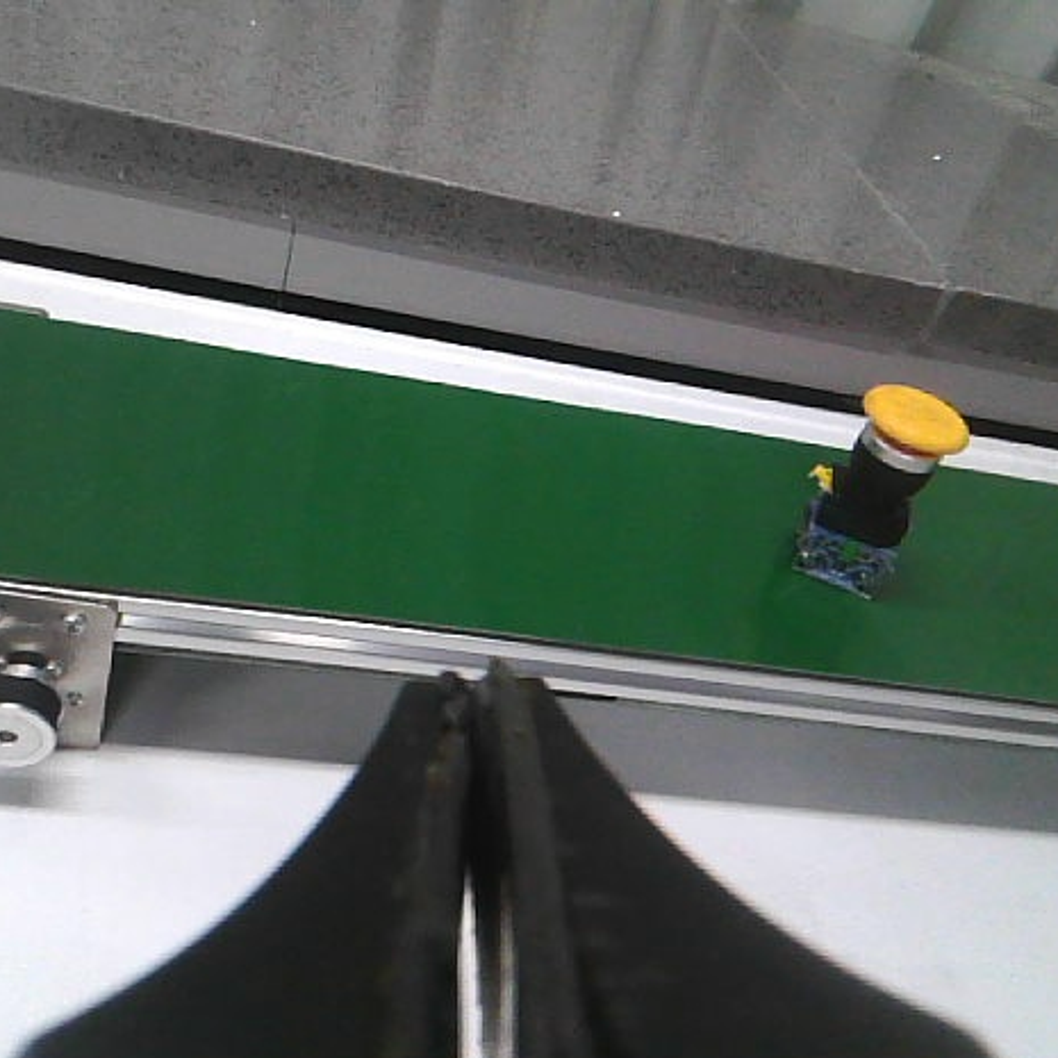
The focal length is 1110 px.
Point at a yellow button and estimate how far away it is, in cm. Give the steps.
Pixel: (911, 419)
Edges: (863, 402), (968, 438)
Span in the image = sqrt((968 - 863)**2 + (438 - 402)**2) = 111 px
True span ~ 3.8 cm
Distance from the camera = focal length * true span / span in the image = 1110 * 3.8 / 111 = 38.0 cm
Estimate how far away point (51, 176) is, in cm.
58.3
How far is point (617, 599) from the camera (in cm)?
39.5
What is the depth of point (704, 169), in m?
0.71
